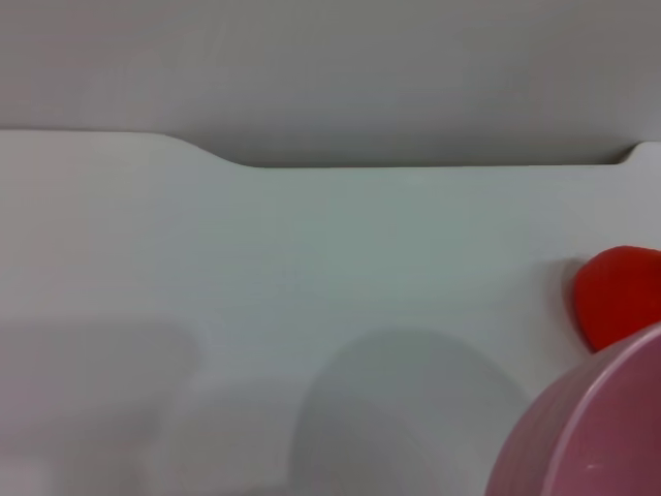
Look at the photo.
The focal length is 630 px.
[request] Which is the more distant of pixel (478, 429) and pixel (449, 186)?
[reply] pixel (449, 186)
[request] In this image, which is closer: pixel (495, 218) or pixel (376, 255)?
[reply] pixel (376, 255)
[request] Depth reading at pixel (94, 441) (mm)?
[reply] 239
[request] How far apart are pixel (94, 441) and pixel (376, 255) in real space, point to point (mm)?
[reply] 166
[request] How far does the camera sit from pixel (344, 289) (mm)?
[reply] 318
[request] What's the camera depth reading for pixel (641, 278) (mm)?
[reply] 345
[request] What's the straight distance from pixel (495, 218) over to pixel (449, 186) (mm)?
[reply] 34
